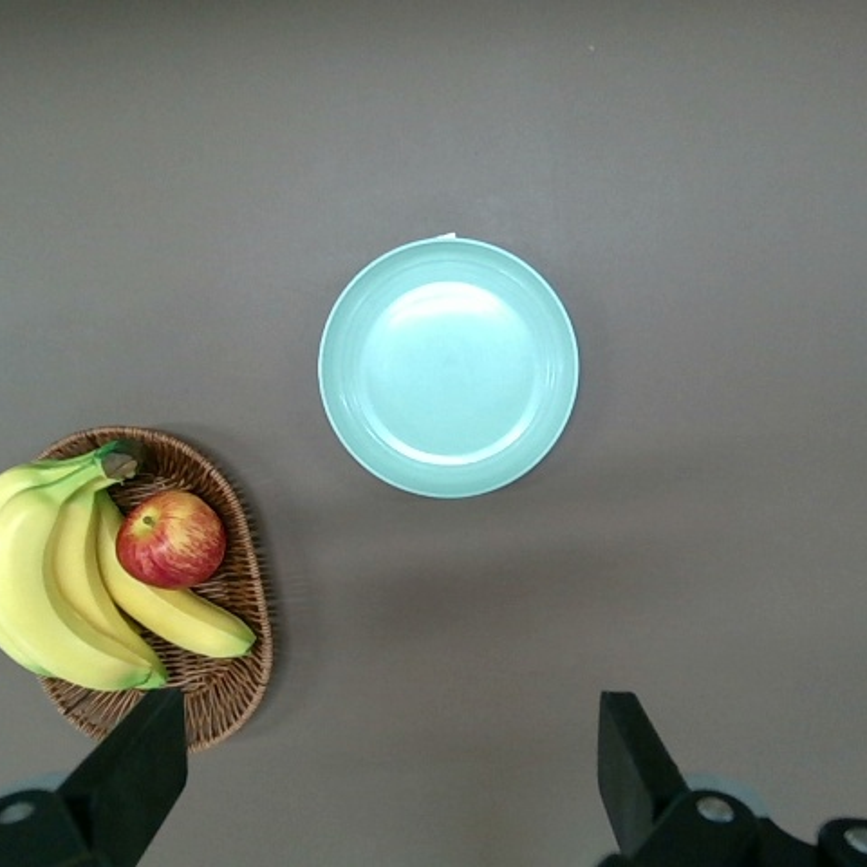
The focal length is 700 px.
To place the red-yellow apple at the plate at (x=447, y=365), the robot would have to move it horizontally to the right in the image.
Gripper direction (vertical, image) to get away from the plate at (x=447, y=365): down.
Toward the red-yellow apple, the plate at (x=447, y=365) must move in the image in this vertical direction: down.
